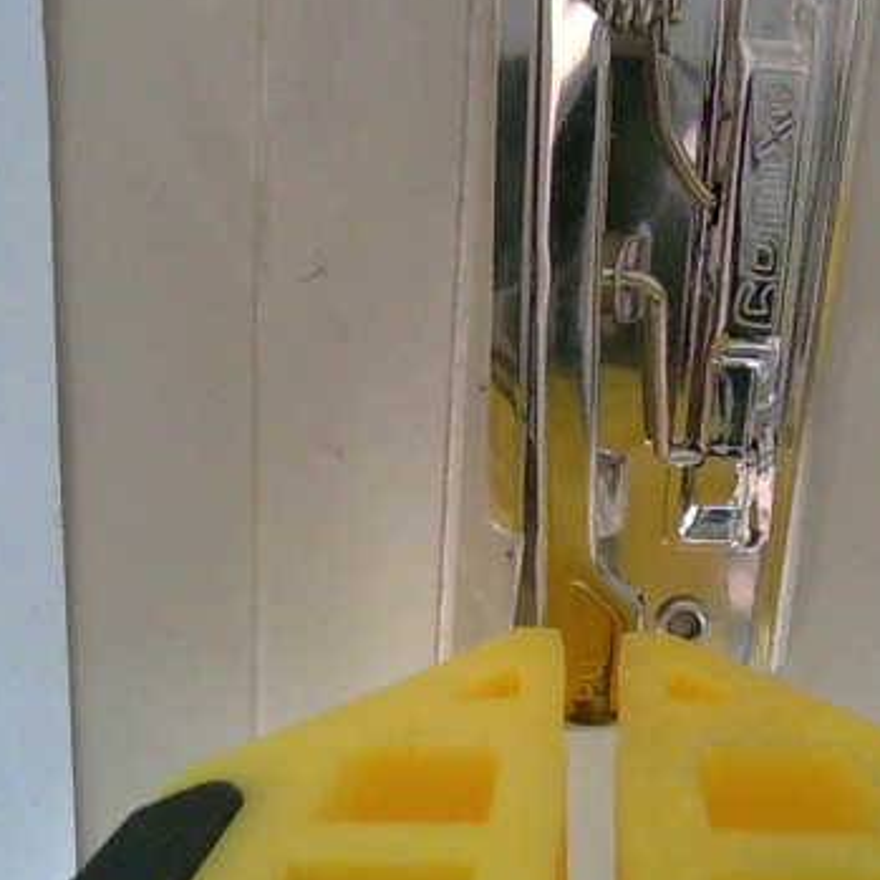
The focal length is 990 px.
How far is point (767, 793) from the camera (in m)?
0.07
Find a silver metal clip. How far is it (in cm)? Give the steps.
Pixel: (677, 74)
Edges: (496, 235), (833, 255)
Size in the image = sqrt((833 - 496)**2 + (255 - 235)**2) = 338 px
Physical size ~ 3.2 cm
Depth = focal length * physical size / size in the image = 990 * 3.2 / 338 = 9.4 cm
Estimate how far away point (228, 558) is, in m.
0.10
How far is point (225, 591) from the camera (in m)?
0.10
